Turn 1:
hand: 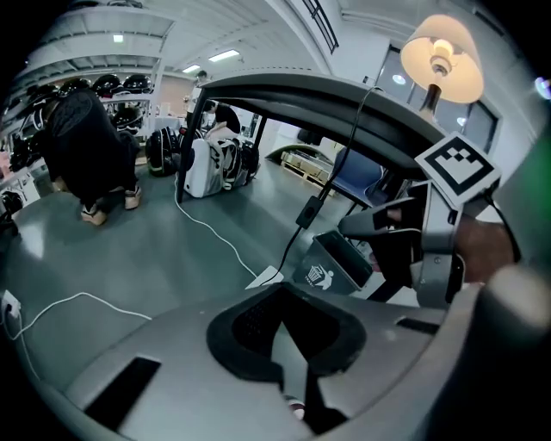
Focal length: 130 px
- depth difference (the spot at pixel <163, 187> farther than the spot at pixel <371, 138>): 44.7 cm
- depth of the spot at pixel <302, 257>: 77.5 cm
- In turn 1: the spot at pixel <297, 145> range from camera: 214.1 cm
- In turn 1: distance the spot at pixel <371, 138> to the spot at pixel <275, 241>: 72.0 cm
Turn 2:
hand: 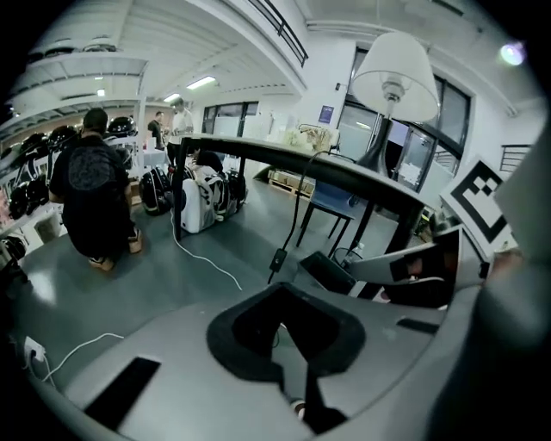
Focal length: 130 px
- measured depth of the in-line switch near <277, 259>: 31.0 cm
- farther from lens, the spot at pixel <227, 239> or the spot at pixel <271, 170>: The spot at pixel <271, 170>
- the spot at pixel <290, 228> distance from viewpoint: 134.6 cm
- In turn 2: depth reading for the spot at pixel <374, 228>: 200.2 cm
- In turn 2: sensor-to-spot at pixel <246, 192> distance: 147.4 cm
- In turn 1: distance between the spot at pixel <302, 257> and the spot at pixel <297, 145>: 209.1 cm
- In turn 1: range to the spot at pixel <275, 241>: 80.8 cm
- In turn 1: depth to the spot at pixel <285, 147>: 226.9 cm
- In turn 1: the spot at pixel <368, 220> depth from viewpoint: 13.1 cm
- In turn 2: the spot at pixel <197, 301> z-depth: 54.4 cm
